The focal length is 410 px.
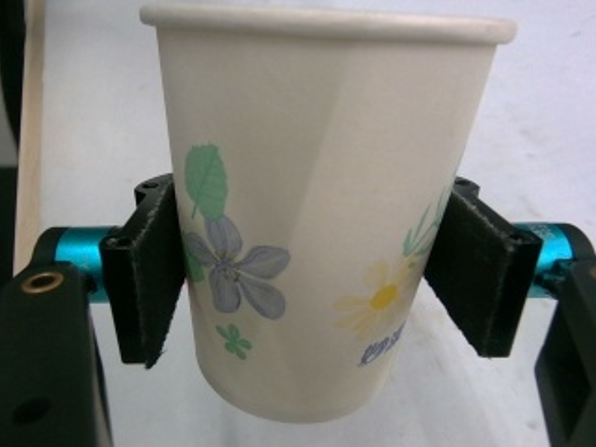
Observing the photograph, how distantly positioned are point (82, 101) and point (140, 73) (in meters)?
0.042

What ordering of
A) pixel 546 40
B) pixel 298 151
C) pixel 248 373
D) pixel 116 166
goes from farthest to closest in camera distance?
pixel 546 40 > pixel 116 166 > pixel 248 373 > pixel 298 151

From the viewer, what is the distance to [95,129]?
230mm

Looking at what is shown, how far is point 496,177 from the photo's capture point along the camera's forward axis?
25.0 centimetres

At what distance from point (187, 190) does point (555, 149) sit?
0.277m

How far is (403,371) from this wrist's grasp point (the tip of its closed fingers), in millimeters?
99

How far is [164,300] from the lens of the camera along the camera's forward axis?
2.92 inches

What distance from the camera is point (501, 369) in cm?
18.6

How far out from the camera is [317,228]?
6.2 centimetres

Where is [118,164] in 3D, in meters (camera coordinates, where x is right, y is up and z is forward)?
(-0.100, 0.033, 0.218)

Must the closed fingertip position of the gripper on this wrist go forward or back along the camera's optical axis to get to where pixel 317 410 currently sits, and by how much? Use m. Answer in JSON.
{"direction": "back", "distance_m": 0.030}

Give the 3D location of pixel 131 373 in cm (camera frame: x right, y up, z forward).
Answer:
(-6.9, -6.2, 16.2)

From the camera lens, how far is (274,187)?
0.060 meters

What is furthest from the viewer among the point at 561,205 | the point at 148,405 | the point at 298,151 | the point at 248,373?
the point at 561,205

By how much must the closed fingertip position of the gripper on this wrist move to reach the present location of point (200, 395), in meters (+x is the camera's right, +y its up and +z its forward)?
(-0.041, -0.064, 0.049)

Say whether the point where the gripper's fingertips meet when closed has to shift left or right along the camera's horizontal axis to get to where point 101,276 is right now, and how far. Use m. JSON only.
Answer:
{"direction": "left", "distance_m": 0.034}

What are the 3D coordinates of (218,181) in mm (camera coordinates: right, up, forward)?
(-12, 6, 62)

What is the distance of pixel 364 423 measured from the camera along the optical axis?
165mm

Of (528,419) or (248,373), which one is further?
(528,419)

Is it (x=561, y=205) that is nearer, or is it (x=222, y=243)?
(x=222, y=243)

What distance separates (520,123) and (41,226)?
0.297m

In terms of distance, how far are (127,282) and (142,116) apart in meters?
0.203

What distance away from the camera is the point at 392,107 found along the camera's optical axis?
0.057m

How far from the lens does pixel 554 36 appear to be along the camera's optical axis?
1.138 ft

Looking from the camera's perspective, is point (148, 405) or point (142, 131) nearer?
point (148, 405)

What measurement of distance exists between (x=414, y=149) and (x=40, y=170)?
0.217 metres
